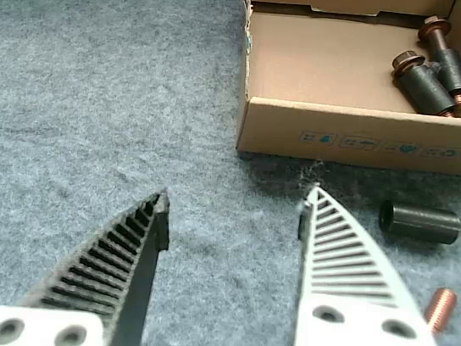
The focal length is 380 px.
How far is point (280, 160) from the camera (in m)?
0.234
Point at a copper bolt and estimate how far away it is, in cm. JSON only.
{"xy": [442, 303], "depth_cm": 18.9}
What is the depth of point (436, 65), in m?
0.251
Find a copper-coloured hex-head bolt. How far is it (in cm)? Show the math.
Position in the image: (436, 28)
Edges: (432, 46), (437, 17)
Apparent size = sqrt((437 - 432)**2 + (46 - 17)**2) = 29 px
True size ~ 2.2 cm
Depth = focal length * true size / apparent size = 380 * 2.2 / 29 = 28.8 cm
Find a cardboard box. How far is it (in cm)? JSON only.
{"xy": [362, 116], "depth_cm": 18.9}
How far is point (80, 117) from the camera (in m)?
0.253
